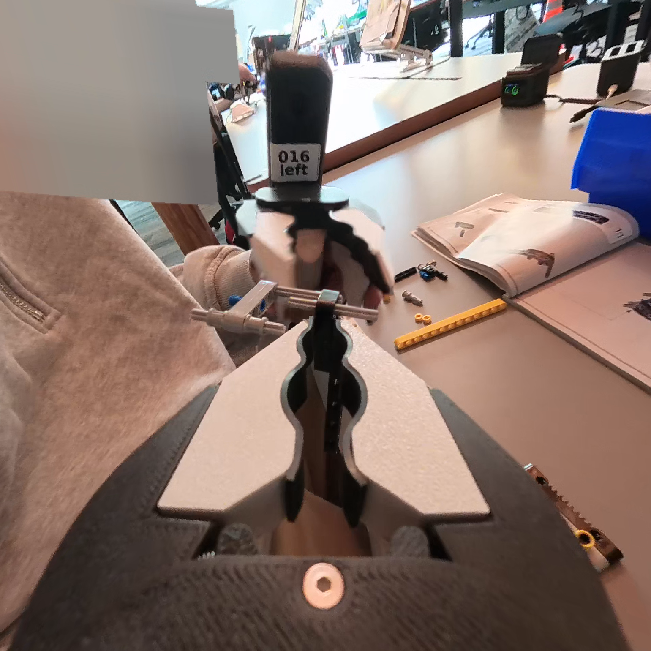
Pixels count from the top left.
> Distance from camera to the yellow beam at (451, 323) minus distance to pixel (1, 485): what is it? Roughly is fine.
139 mm
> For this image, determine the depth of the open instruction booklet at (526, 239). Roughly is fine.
334 mm
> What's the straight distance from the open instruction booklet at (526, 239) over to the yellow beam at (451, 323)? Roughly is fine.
119 mm
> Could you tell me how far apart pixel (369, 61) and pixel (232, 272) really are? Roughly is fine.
4348 mm
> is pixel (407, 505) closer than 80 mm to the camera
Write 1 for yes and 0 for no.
1
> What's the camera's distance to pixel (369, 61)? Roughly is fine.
3738 mm
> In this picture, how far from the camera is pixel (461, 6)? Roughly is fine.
1372 mm
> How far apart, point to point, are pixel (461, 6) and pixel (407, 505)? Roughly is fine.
1850 mm
